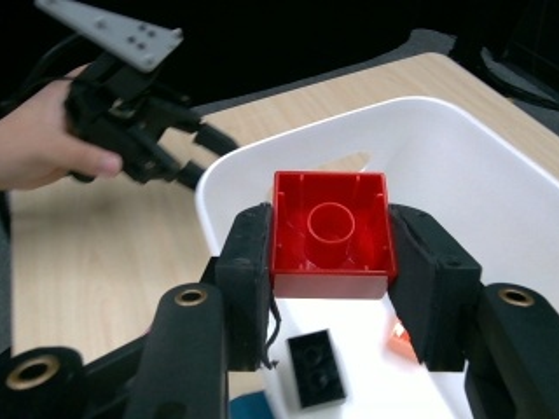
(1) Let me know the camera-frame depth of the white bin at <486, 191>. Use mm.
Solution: Roughly 244 mm.
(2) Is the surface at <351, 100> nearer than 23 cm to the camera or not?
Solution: no
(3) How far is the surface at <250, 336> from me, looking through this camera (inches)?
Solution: 3.0 in.
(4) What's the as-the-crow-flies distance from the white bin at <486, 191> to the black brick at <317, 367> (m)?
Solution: About 0.166 m, straight-line.
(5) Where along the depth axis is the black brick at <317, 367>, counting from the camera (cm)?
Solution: Approximately 26.2 cm.
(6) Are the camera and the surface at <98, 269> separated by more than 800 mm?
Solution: no
